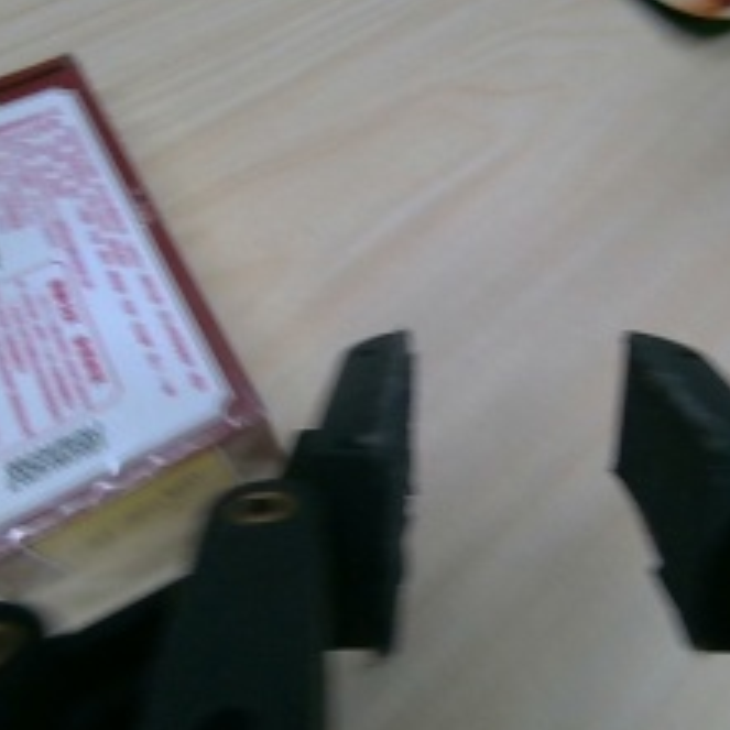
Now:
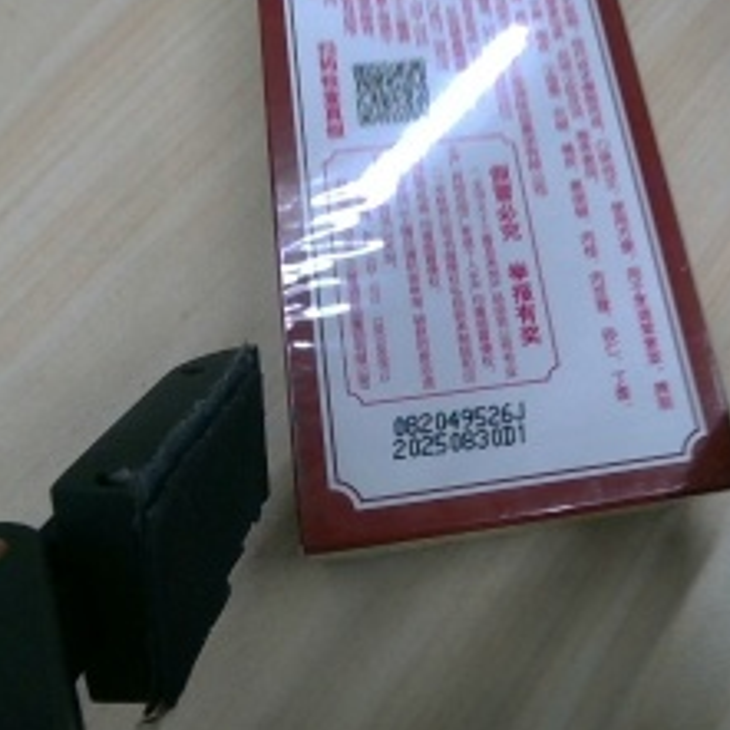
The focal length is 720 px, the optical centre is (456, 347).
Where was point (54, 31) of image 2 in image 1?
[337, 244]
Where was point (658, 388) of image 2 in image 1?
moved
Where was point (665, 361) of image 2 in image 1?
moved
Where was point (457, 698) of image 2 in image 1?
out of view
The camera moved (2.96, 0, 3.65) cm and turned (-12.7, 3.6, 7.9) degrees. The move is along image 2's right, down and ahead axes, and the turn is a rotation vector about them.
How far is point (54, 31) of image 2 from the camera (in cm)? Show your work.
Same point in image 1: (337, 244)
Lens distortion: small
Without the rotation = (337, 244) rotated by (12.7, -3.6, -7.9) degrees = (256, 93)
Shift in x = 256 − 54 = 202 px
Pixels from centre = 256 − 456 = -200 px
Depth = (focal length × move right − pixels from centre × move ahead) / shift = (720 × 2.96 − (-200) × 3.65) / 202 = (2131.2 − (-730)) / 202 = 2861.2 / 202 = 14.2 cm
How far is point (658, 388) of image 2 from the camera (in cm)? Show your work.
Same point in image 1: it moved, so can't triangulate
Depth ≈ 9.9 cm
